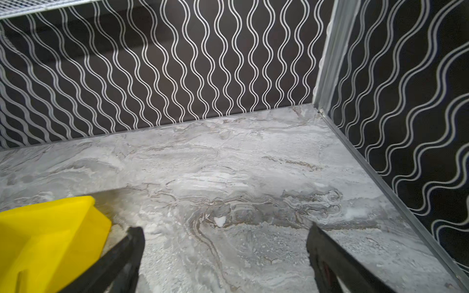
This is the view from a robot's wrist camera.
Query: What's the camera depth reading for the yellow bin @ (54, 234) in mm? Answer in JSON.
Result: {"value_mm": 318}
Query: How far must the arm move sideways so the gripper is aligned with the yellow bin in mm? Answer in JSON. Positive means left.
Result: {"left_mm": 342}
